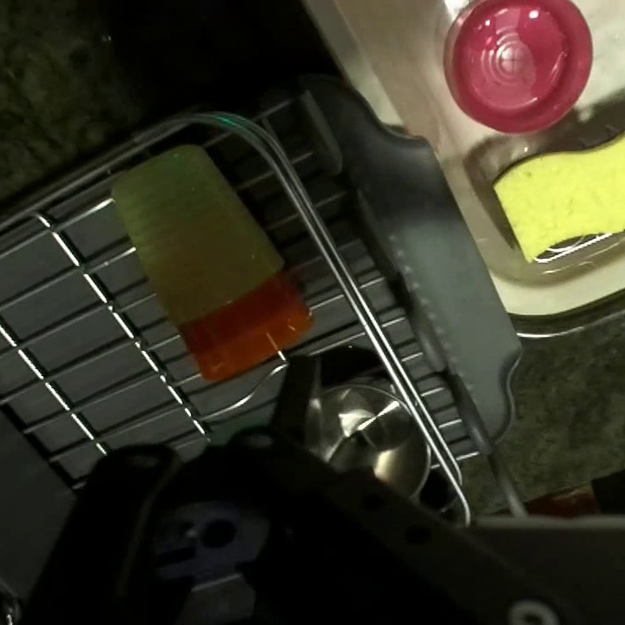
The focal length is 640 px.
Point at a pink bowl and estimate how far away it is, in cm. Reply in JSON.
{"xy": [519, 65], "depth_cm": 58.6}
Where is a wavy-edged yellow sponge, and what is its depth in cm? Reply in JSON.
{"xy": [586, 196], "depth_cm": 47.5}
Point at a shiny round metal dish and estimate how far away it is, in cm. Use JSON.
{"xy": [381, 437], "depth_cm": 43.5}
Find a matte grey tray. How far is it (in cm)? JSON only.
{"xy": [457, 283], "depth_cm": 43.6}
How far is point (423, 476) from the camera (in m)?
0.398
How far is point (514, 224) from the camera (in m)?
0.490
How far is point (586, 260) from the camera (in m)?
0.503
